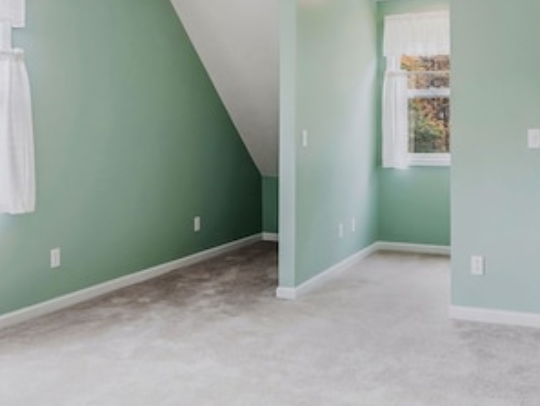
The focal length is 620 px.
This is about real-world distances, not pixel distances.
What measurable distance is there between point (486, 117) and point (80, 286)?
9.71ft

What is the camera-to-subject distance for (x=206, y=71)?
5640 mm

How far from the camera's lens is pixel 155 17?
194 inches

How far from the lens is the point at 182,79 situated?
17.5ft

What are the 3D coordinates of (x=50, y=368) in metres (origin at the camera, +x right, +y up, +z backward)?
(-1.08, -0.81, -3.22)

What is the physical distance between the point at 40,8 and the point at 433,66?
3673 millimetres

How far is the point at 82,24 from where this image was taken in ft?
13.9

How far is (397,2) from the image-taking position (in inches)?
232

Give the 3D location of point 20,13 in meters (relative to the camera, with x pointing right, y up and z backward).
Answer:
(-1.49, 1.14, -3.69)

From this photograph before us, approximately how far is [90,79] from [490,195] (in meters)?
2.82

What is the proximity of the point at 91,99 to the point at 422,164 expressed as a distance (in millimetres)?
3233

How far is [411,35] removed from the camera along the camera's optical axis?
5785mm

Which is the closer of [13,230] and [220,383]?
[220,383]

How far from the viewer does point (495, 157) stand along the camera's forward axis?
3.78 metres

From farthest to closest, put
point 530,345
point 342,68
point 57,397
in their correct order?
point 342,68, point 530,345, point 57,397

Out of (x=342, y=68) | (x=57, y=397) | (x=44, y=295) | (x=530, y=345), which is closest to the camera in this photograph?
(x=57, y=397)

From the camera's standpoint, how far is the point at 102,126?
4.50m

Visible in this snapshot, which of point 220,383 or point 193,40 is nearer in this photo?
point 220,383

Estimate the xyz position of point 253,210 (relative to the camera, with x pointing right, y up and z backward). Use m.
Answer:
(-0.17, -0.06, -6.64)

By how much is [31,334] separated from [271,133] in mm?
3061

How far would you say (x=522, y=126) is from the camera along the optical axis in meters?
3.69

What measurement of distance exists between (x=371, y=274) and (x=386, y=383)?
225 centimetres

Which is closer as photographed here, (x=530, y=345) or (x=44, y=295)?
(x=530, y=345)
